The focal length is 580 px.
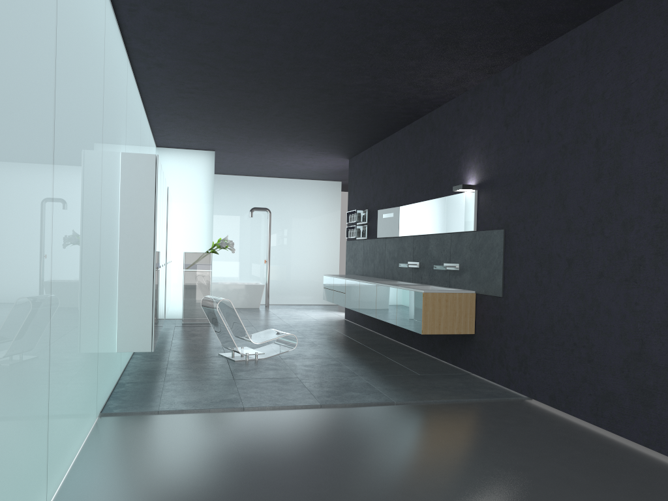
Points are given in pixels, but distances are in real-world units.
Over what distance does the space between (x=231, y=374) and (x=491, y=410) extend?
314 cm

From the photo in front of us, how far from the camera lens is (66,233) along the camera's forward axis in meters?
3.66

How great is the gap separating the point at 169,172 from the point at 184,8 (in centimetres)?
759

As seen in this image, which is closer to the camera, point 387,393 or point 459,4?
point 459,4

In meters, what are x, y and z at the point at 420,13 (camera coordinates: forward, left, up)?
(5.43, -0.81, 2.34)

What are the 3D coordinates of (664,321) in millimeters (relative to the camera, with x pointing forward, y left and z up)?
(4531, -2588, -461)

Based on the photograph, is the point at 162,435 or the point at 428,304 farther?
the point at 428,304

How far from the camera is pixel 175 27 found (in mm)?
5933

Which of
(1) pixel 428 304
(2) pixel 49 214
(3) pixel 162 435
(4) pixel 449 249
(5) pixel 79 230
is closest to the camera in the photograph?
(2) pixel 49 214

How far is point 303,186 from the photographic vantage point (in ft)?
56.9

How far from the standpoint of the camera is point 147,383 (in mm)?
6520

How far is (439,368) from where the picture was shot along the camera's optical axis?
310 inches

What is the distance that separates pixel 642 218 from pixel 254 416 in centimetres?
379

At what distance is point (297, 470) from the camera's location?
4.04 m

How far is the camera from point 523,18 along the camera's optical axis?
18.0 feet

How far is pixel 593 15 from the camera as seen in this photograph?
17.7 feet

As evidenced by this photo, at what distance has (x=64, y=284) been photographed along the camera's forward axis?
3.66 m

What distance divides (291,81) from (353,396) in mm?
4186

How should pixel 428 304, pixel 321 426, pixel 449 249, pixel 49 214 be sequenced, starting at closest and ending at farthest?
pixel 49 214
pixel 321 426
pixel 428 304
pixel 449 249

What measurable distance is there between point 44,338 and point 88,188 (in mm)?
1612

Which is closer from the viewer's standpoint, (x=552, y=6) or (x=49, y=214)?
(x=49, y=214)

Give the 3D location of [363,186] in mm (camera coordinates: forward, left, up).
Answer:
(12501, -642, 1647)

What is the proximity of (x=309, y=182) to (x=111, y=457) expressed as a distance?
13.8 m
